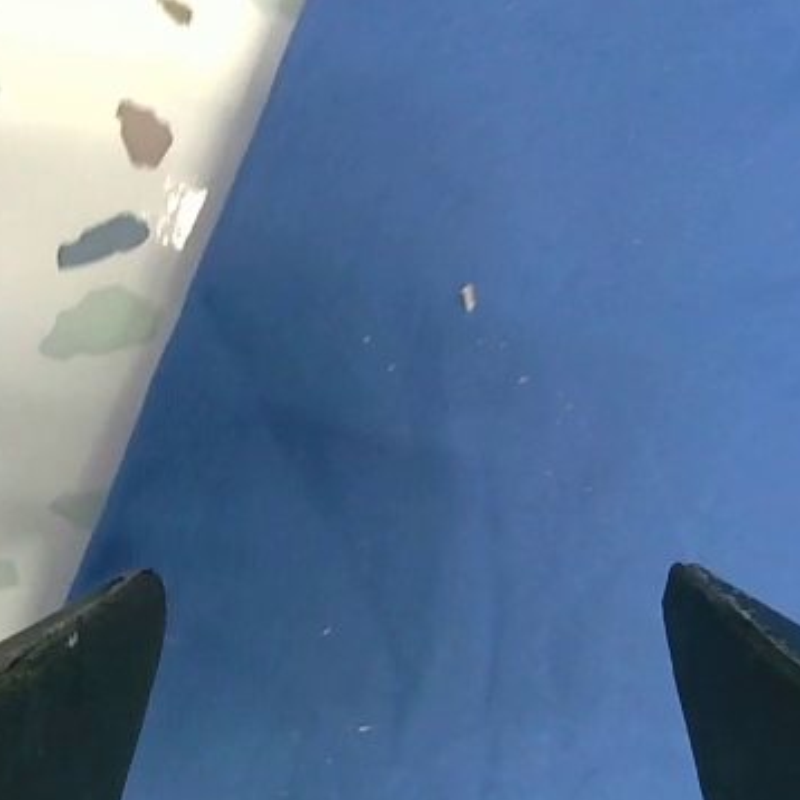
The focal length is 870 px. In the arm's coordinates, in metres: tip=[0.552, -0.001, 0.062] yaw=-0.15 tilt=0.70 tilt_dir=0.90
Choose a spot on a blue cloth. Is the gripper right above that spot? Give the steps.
Blue cloth: pixel (789, 311)
Spot straight below the gripper: (347, 504)
Gap right in the image ≈ 0.116 m
Gap up in the image ≈ 0.037 m
Image right, in the arm's axes = (cos(yaw), sin(yaw)) = (cos(-0.15), sin(-0.15)) = (0.989, -0.149)
Image up, in the arm's axes = (-sin(yaw), cos(yaw)) = (0.149, 0.989)
Move = gap right · image right + gap up · image up = 0.116 · (0.989, -0.149) + 0.037 · (0.149, 0.989) = (0.120, 0.019) m
Goal = tip + move = (0.552, -0.001) + (0.120, 0.019) = (0.672, 0.018) m
Distance to move = √(0.120² + 0.019²) = 0.121 m
Lined up (within 0.02 m)? 0.121 ≥ 0.02, so no
